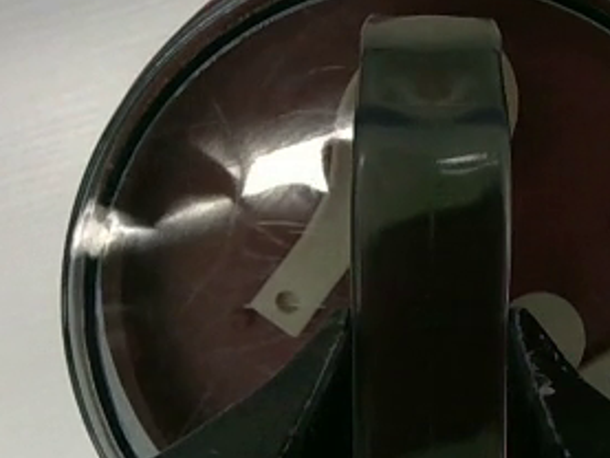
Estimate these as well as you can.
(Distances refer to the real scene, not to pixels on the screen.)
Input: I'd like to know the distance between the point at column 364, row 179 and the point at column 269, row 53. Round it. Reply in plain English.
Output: 2 in
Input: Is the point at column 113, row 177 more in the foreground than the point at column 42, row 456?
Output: Yes.
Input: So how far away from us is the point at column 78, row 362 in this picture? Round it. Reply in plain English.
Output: The depth is 7 in.
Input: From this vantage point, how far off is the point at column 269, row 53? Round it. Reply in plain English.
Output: 7 in or so.
